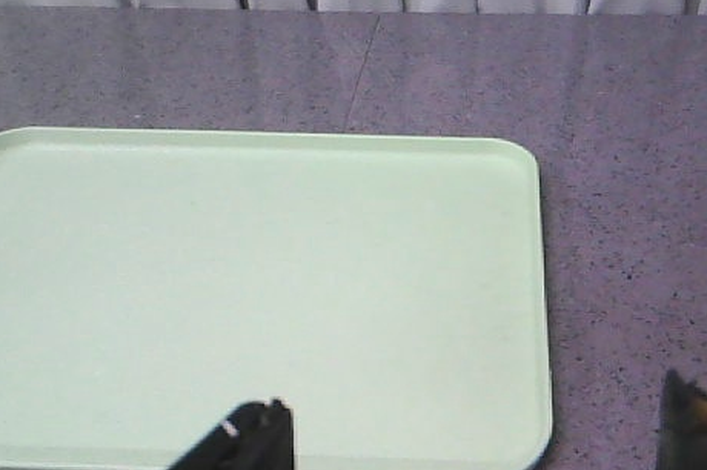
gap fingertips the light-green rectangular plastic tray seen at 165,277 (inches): 14
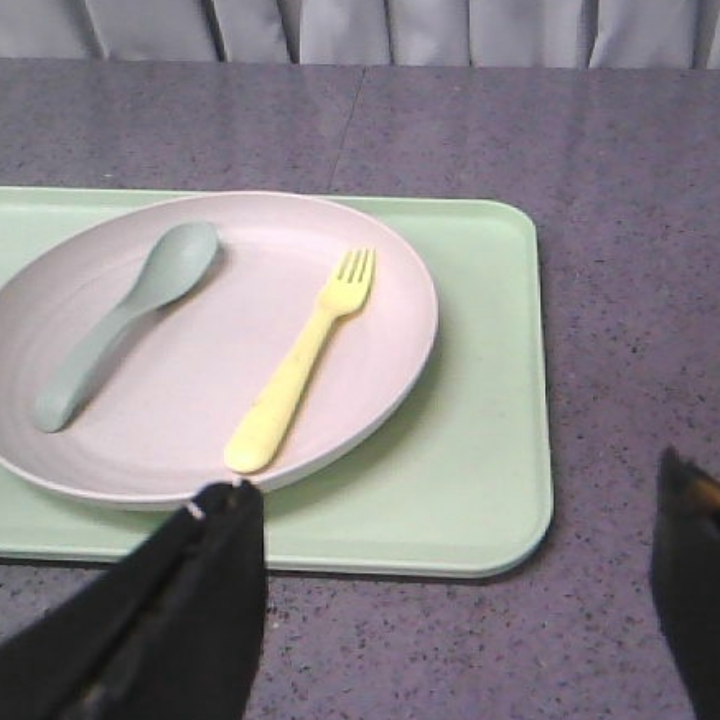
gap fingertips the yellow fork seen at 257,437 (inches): 10
